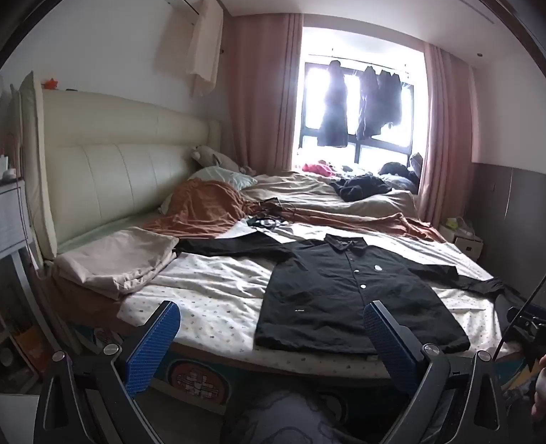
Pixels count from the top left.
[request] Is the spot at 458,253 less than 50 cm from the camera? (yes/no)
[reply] no
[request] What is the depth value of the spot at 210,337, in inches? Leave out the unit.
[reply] 14.1
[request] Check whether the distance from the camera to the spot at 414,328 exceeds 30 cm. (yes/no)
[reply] yes
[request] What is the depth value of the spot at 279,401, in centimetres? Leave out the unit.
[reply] 24.8
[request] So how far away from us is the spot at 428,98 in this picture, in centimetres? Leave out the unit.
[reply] 152.6
